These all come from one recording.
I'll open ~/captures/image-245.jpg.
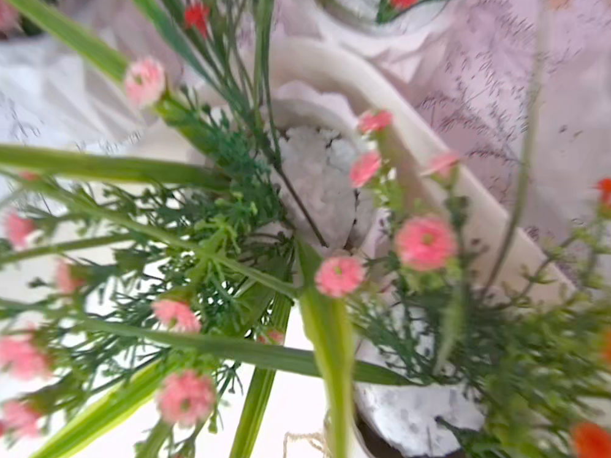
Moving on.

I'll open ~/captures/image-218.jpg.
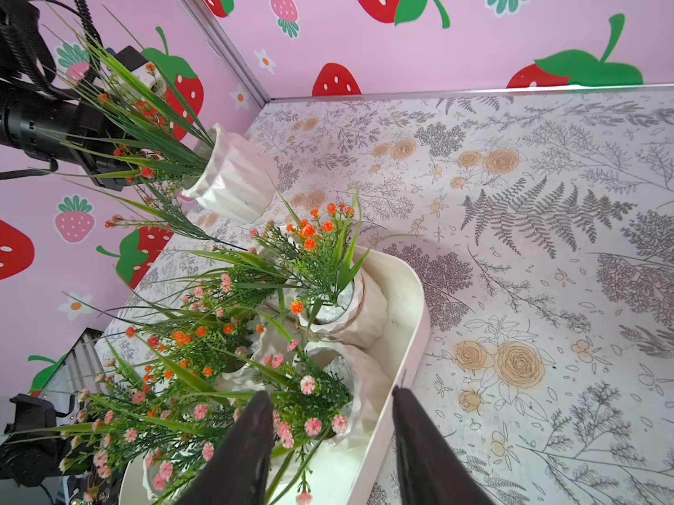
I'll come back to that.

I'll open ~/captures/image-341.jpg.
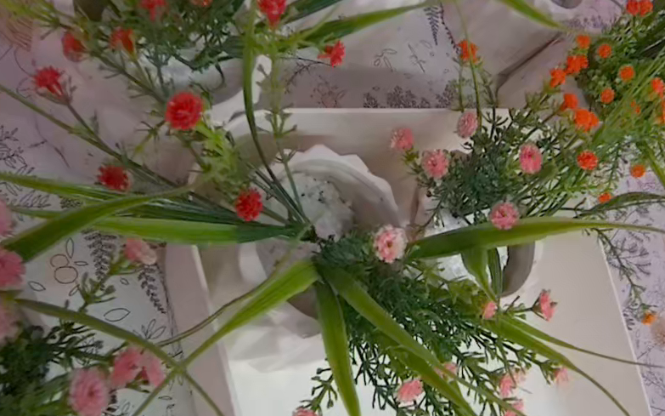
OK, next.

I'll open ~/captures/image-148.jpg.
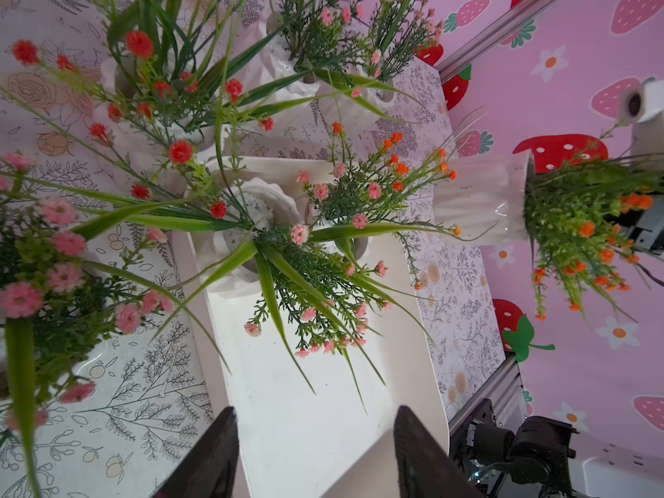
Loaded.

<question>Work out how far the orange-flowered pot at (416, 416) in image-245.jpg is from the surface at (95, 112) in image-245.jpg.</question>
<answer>210mm</answer>
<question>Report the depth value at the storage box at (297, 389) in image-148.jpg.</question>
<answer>296mm</answer>
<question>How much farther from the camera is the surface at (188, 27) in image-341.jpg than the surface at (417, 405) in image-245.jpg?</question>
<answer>54mm</answer>
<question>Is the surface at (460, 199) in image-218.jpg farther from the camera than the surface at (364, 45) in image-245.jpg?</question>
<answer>yes</answer>
